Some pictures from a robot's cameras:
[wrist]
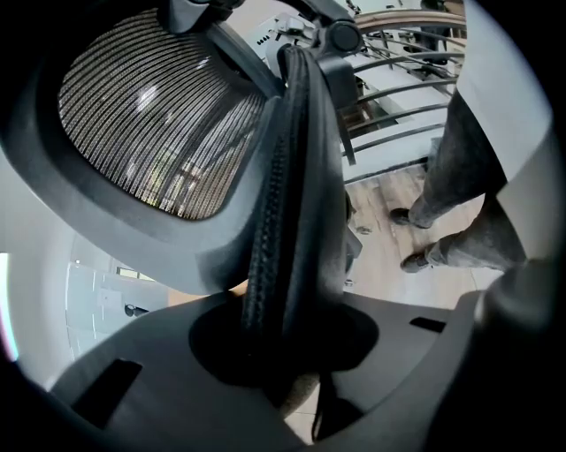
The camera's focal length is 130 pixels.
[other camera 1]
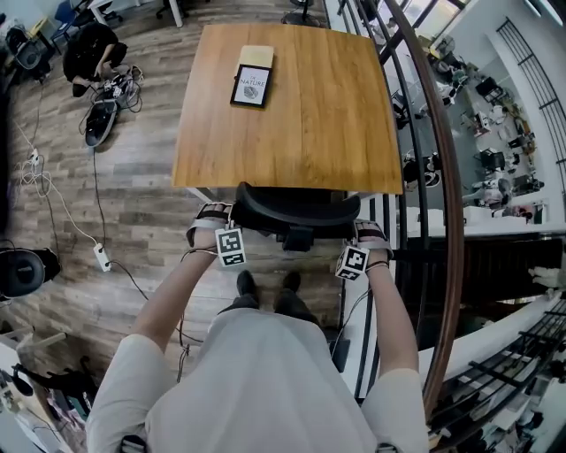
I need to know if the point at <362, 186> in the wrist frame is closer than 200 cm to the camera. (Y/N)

Y

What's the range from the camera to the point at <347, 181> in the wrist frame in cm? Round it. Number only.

107

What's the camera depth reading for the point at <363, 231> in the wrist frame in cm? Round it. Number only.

90

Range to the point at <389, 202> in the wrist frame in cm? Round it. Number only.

83

